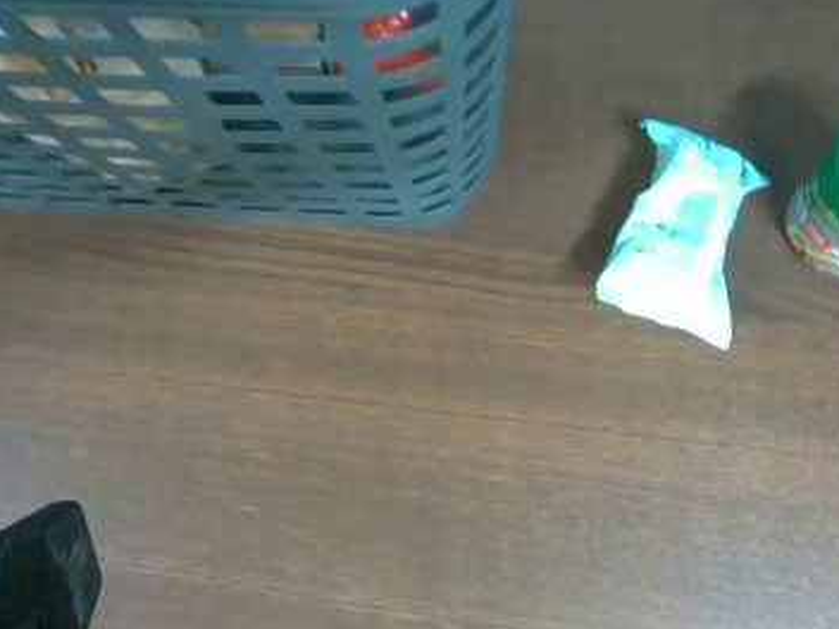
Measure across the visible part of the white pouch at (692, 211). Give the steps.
Actual size ≈ 10.6 cm
Edge pixels: (661, 322), (712, 141)
Apparent size = √((712 − 661)² + (322 − 141)²) = 188 px
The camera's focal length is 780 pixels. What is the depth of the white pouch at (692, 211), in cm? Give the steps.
Depth = focal length × actual size / apparent size = 780 × 10.6 / 188 = 44.0 cm
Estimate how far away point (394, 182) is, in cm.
36.3
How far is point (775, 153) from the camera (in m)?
0.475
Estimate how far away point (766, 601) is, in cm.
39.0
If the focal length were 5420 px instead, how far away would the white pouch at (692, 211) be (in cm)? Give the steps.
Depth = focal length × actual size / apparent size = 5420 × 10.6 / 188 = 305.6 cm
